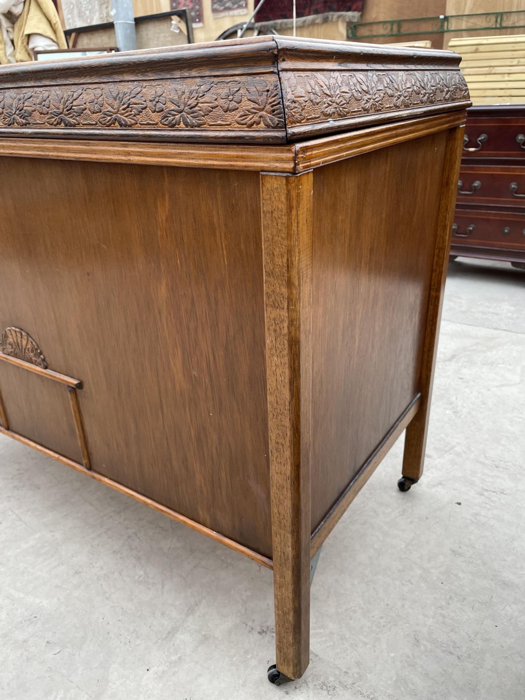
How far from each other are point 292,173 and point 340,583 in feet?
3.24

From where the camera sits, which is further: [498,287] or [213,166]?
[498,287]

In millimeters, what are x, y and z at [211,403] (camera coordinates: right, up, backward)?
(-85, -90, -909)

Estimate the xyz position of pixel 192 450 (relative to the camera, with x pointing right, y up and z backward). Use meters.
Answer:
(-0.13, -0.18, -0.99)

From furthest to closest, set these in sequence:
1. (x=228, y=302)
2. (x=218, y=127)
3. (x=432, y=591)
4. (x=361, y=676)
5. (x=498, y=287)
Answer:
(x=498, y=287), (x=432, y=591), (x=361, y=676), (x=228, y=302), (x=218, y=127)

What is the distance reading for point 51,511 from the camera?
4.88ft

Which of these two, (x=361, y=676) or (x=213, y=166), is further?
(x=361, y=676)

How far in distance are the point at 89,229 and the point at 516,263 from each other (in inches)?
106

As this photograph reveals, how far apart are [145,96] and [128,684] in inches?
40.5

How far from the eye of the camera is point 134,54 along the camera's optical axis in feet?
2.26

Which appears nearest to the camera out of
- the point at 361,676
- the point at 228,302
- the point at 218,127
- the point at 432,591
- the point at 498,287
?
the point at 218,127

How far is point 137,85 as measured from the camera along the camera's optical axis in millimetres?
701

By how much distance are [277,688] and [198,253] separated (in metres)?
0.83

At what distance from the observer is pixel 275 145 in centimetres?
61

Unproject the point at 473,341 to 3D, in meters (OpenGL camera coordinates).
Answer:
(0.94, 0.04, -2.40)

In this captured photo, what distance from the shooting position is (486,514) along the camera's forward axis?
144cm

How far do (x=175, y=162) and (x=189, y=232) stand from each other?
0.11m

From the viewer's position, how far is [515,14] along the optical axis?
9.45ft

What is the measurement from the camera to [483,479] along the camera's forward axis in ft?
5.15

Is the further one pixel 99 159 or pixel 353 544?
pixel 353 544

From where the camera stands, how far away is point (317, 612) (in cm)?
118

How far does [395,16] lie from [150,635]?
130 inches

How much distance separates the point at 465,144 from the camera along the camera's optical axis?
283 cm
